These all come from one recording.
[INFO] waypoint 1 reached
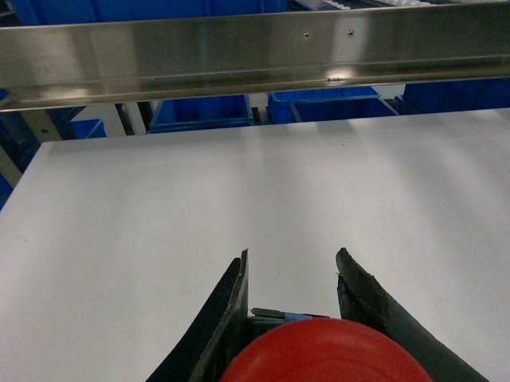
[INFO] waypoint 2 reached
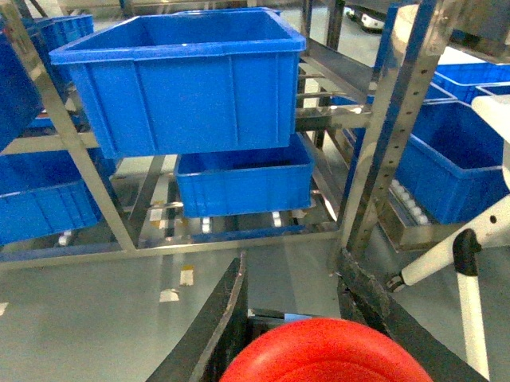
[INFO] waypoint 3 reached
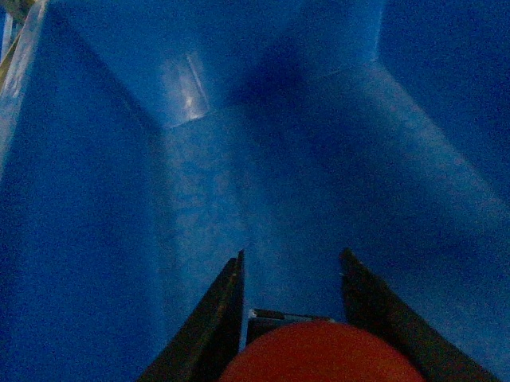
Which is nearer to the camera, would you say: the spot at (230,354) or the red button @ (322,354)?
The red button @ (322,354)
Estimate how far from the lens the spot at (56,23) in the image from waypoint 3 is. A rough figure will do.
Around 262 millimetres
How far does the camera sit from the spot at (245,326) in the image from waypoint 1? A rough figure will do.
Around 112 millimetres
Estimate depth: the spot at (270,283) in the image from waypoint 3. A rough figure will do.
Around 277 millimetres
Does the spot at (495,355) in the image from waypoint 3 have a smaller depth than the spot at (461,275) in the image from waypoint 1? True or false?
True
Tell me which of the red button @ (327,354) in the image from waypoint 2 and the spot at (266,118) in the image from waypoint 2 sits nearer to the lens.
The red button @ (327,354) in the image from waypoint 2
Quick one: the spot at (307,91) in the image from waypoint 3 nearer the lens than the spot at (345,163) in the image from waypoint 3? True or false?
False
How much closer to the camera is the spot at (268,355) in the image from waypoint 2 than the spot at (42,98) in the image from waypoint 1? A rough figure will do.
386 millimetres
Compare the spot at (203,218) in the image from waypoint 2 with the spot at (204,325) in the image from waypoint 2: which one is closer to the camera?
The spot at (204,325) in the image from waypoint 2
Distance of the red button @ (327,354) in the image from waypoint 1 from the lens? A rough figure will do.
Around 61 millimetres
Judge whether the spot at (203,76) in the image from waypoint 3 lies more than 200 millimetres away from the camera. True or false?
True
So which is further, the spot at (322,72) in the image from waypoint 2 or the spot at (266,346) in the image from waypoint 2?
The spot at (322,72) in the image from waypoint 2
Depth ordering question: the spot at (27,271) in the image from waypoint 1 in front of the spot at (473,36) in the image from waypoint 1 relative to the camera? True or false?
True
